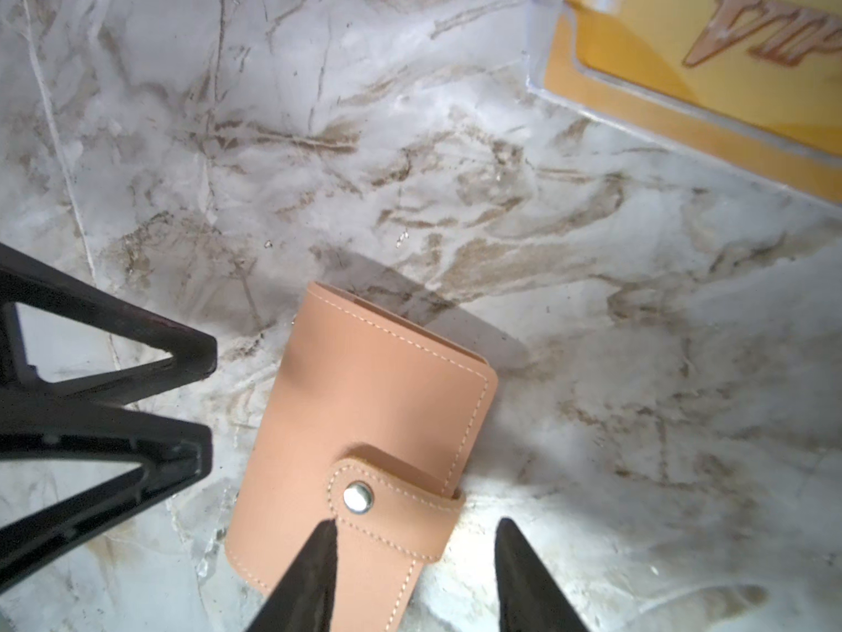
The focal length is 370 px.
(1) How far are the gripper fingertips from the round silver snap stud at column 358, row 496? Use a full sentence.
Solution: Measured from the fingertips, the round silver snap stud at column 358, row 496 is 2.9 centimeters away.
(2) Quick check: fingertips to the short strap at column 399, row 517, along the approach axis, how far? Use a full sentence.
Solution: The remaining forward travel before the fingers are even with the short strap at column 399, row 517 is 1.7 centimeters.
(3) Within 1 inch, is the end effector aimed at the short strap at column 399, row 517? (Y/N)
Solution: Y.
